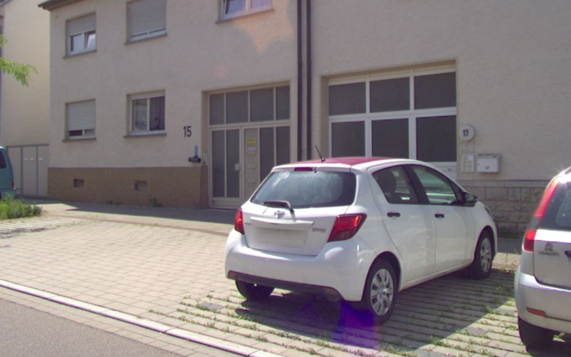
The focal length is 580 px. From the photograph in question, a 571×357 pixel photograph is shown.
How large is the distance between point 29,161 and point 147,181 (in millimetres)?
7198

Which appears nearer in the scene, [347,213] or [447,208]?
[347,213]

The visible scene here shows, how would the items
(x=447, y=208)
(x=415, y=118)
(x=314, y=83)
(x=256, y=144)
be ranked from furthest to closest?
(x=256, y=144)
(x=314, y=83)
(x=415, y=118)
(x=447, y=208)

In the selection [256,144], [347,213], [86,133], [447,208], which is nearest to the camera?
[347,213]

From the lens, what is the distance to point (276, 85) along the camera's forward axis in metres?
14.4

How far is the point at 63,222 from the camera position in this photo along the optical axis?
46.0 feet

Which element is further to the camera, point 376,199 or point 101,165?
point 101,165

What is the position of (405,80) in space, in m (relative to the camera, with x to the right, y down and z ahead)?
(2.56, -2.06, 12.57)

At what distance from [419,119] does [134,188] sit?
909 cm

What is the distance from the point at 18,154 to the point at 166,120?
8.89m

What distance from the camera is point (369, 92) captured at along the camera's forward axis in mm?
13068

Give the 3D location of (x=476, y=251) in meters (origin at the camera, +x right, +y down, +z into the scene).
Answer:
(2.23, 0.82, 7.05)

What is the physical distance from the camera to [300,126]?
44.7ft

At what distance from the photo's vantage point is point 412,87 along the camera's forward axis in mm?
12456

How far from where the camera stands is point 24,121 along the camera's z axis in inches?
911

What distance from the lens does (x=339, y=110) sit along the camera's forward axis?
1367cm

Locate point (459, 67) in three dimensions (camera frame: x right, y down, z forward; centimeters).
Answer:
(339, -213, 1155)

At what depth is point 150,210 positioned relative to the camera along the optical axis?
16.5 m

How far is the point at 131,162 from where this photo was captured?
17512 millimetres

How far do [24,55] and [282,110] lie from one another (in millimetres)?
14180

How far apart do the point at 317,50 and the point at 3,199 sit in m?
10.0

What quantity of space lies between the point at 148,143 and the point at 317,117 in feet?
19.8

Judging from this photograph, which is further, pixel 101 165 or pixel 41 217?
pixel 101 165
